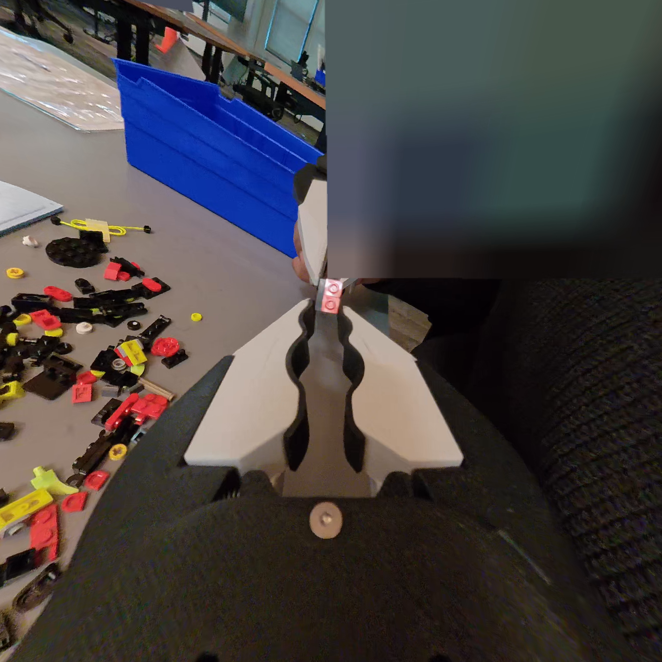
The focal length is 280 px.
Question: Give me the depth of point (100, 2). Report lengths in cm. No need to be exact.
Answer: 163

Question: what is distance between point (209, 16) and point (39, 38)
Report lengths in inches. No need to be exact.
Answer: 144

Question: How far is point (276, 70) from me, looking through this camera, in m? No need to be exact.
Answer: 1.33

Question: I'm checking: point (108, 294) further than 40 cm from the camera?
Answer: No

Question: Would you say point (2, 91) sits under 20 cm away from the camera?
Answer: No

